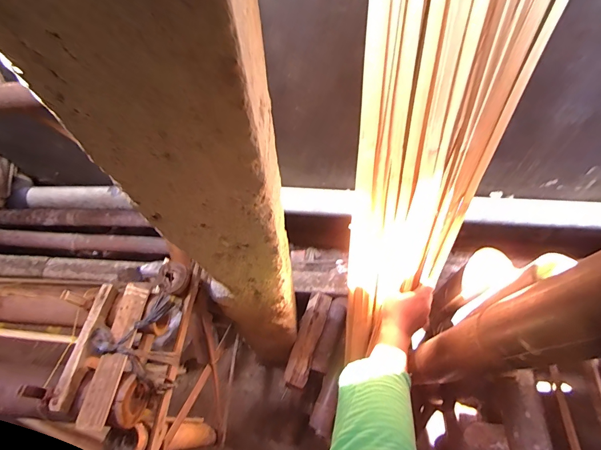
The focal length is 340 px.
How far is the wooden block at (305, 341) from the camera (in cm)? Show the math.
Endpoints: (322, 293), (292, 387)
True size ≈ 31.6 cm
Apparent size = √((322 − 292)² + (387 − 293)²) = 99 px
Depth = focal length × true size ÷ apparent size = 340 × 31.6 ÷ 99 = 108.5 cm
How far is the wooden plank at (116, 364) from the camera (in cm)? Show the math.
Endpoints: (138, 283), (87, 432)
True size ≈ 24.1 cm
Apparent size = √((138 − 87)² + (432 − 283)²) = 157 px
Depth = focal length × true size ÷ apparent size = 340 × 24.1 ÷ 157 = 52.2 cm
